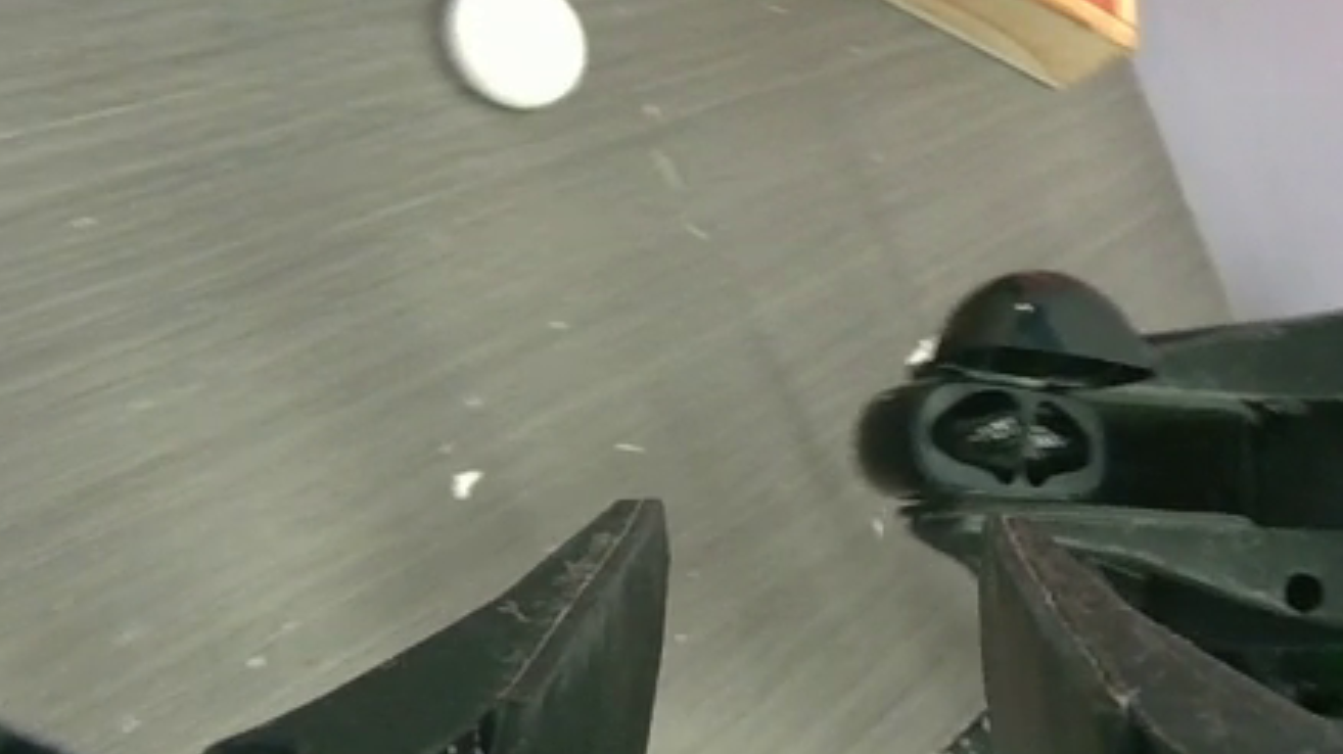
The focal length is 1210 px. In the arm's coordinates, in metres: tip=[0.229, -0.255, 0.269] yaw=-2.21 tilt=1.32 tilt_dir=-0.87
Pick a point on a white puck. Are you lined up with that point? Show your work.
White puck: at (516, 44)
Going straight down, the gripper lands at: (207, 692)
Offset right in the picture ~ 0.054 m
Offset up in the picture ~ 0.224 m
Picture right, in the arm's axes = (cos(yaw), sin(yaw)) = (cos(-2.21), sin(-2.21)) = (-0.597, -0.803)
Picture up, in the arm's axes = (-sin(yaw), cos(yaw)) = (0.803, -0.597)
Move = offset right * picture right + offset up * picture up = 0.054 * (-0.597, -0.803) + 0.224 * (0.803, -0.597) = (0.148, -0.177) m
Target = tip + move = (0.229, -0.255) + (0.148, -0.177) = (0.377, -0.432) m
Length of the move = sqrt(0.148**2 + (-0.177)**2) = 0.231 m
Lined up (within 0.02 m)? 0.231 >= 0.02, so no
